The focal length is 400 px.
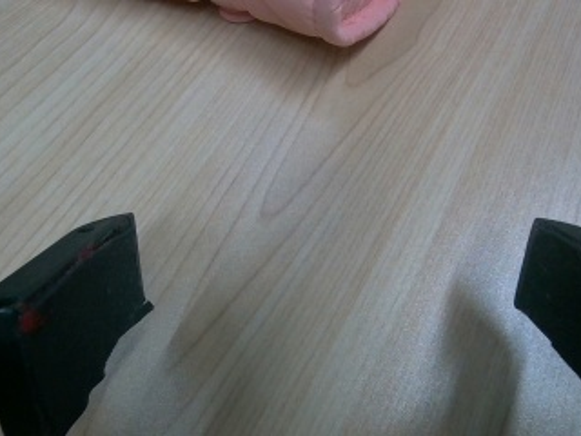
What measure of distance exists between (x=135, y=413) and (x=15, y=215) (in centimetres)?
7.7

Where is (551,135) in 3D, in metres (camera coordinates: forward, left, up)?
(0.127, -0.085, 0.027)

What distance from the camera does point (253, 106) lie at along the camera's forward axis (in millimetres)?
142

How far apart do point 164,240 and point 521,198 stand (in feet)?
0.359

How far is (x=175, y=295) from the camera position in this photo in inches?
4.46

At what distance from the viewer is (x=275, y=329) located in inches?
4.21

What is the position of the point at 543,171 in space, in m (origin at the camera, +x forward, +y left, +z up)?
(0.122, -0.079, 0.014)

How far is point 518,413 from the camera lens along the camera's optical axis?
9.4 centimetres

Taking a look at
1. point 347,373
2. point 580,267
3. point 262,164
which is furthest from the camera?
point 262,164

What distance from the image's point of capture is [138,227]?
0.406ft

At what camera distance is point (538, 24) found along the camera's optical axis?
0.149 meters

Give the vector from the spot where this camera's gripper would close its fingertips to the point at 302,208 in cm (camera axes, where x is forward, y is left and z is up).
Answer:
(0.9, 0.6, 1.1)

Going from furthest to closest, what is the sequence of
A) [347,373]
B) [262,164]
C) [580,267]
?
[262,164] → [347,373] → [580,267]

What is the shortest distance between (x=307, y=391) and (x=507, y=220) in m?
0.075

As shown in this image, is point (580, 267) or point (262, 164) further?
point (262, 164)

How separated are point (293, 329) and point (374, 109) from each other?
7.9 centimetres

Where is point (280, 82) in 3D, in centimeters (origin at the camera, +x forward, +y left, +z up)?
(14.5, 0.4, 5.0)

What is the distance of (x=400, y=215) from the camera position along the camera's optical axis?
0.119 m

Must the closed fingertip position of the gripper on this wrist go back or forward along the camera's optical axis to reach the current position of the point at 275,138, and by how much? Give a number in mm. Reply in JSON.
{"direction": "forward", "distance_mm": 21}

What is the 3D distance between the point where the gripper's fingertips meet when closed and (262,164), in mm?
36

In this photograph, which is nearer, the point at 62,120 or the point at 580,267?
the point at 580,267

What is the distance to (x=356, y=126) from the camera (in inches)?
5.28

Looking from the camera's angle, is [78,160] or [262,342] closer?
[262,342]

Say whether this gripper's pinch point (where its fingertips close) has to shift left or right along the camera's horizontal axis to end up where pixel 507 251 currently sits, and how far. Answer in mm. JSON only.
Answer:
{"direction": "right", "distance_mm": 52}

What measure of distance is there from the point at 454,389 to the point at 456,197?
0.055 meters

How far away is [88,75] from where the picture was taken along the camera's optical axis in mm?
155
